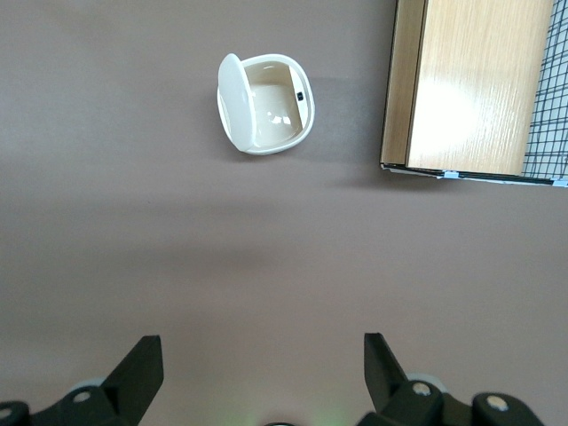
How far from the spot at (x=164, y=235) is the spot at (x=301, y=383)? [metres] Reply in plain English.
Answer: Straight-line distance, the spot at (x=301, y=383) to the spot at (x=164, y=235): 0.400 m.
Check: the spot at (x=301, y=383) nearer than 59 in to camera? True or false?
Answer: true
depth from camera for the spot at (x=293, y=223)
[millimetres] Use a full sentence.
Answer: The spot at (x=293, y=223) lies at roughly 632 mm from the camera.
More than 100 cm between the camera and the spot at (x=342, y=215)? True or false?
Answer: false
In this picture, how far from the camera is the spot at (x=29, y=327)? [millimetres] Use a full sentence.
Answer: In camera coordinates, the spot at (x=29, y=327) has a depth of 677 mm.
